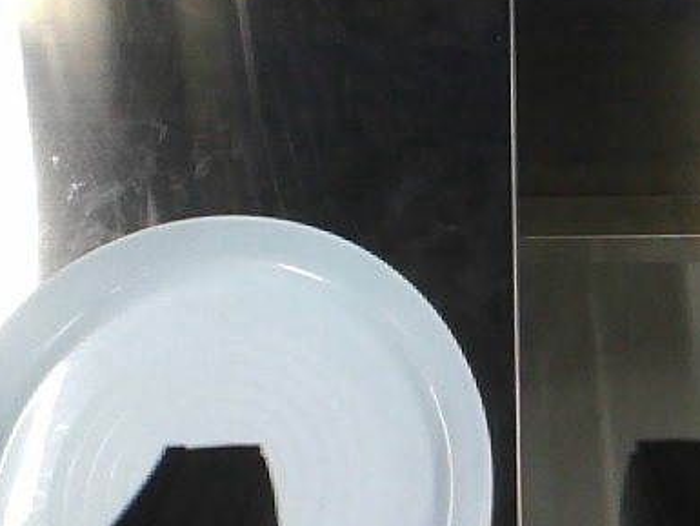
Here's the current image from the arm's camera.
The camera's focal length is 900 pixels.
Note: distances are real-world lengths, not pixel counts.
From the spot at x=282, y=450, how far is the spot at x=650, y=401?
87.1 cm.

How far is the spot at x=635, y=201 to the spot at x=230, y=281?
53.2 cm.

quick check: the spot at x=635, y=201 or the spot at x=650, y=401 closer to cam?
The spot at x=635, y=201.

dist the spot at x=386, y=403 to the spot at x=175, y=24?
19.1 cm.

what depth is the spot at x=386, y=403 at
30.1 cm.

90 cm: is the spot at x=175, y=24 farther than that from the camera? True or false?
False.

